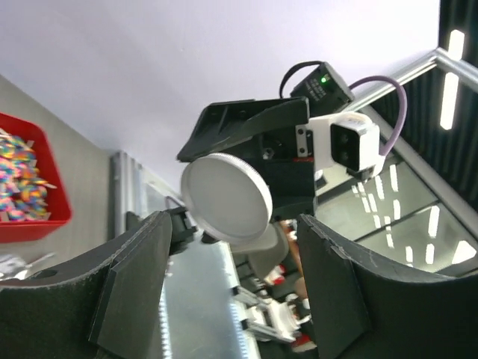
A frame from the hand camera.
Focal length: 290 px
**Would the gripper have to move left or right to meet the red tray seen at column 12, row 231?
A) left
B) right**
A

